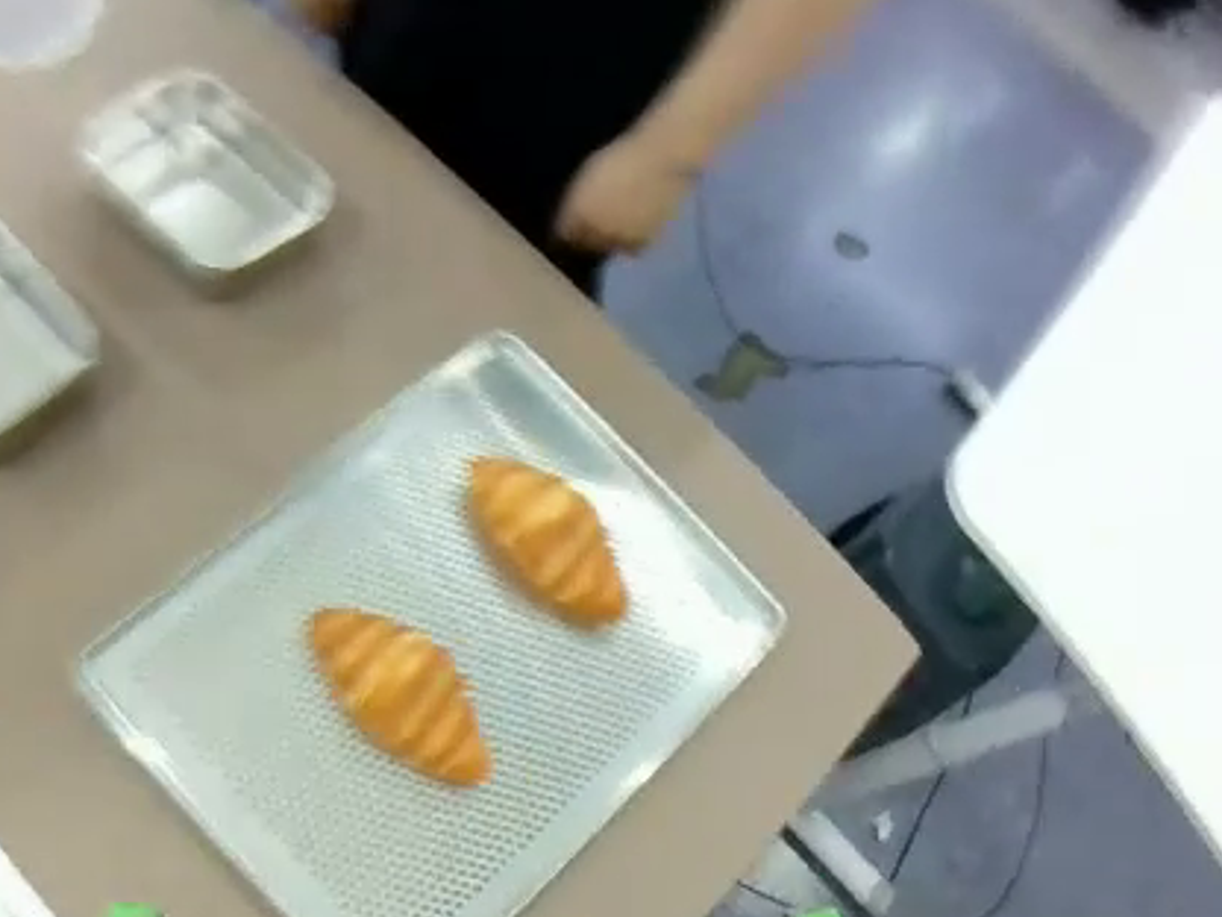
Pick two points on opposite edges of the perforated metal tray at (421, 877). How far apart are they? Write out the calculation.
Actual span ≈ 30.4 cm
Opposite edges: (283, 501), (598, 829)
Span in pixels = √((598 - 283)² + (829 - 501)²) = 455 px
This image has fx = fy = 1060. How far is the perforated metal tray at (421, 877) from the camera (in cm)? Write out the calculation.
Distance from the camera = focal length × actual span / span in pixels = 1060 × 30.4 / 455 = 70.8 cm
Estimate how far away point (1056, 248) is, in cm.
229.4
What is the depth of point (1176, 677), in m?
0.86
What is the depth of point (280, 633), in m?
0.68
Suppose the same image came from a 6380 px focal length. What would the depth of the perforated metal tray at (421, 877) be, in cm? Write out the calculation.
Distance from the camera = focal length × actual span / span in pixels = 6380 × 30.4 / 455 = 426.3 cm
